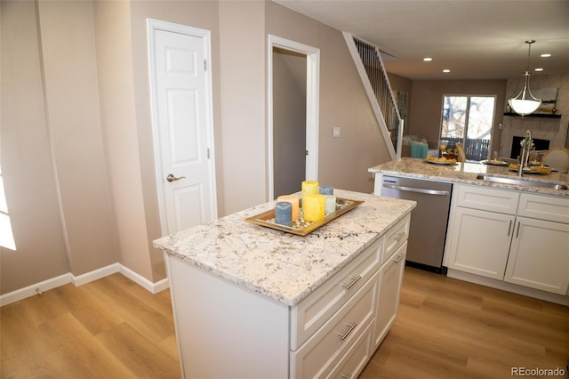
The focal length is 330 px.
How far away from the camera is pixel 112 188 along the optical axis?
2914 millimetres

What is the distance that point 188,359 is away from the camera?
158 cm

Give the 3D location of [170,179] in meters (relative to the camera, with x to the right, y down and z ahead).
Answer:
(-0.95, -0.08, 2.73)

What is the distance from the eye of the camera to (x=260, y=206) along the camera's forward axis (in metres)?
2.00

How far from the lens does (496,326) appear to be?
7.65 ft

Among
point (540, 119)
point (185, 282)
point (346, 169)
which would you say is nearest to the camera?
point (185, 282)

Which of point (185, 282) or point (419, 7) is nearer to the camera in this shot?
point (185, 282)

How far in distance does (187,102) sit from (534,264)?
10.2 feet

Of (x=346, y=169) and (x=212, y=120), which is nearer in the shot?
(x=212, y=120)

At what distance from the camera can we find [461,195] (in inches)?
111

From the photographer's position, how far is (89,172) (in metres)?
2.82

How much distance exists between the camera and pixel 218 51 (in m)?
2.95

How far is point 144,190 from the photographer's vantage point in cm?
259

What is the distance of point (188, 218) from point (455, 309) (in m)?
2.32

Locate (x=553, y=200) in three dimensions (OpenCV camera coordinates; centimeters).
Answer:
(200, 8, 245)

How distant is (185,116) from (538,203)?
2873 mm

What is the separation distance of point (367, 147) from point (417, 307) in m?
2.87

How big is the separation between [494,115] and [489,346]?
9.42 m

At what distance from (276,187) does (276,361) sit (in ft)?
10.9

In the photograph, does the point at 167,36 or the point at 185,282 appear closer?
the point at 185,282

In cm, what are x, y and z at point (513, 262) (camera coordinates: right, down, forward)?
(186, 59, 268)

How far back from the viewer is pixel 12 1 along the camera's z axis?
237 centimetres

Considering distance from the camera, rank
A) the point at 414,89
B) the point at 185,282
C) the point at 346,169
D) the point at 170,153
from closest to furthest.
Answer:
the point at 185,282 < the point at 170,153 < the point at 346,169 < the point at 414,89
